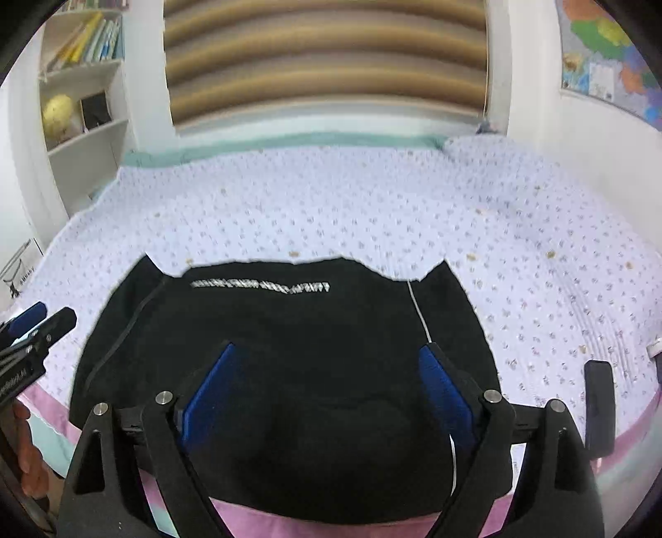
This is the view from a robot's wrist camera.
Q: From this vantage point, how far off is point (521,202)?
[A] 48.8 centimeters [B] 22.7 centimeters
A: [A] 48.8 centimeters
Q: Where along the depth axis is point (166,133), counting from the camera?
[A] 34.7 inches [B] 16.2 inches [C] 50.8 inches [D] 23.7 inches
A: [A] 34.7 inches
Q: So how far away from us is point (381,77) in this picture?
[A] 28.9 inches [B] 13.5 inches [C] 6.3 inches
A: [A] 28.9 inches
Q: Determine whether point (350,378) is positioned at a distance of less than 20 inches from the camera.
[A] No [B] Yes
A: [B] Yes
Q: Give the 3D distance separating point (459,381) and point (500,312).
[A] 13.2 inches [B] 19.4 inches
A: [A] 13.2 inches
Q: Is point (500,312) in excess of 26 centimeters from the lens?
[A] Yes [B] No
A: [A] Yes
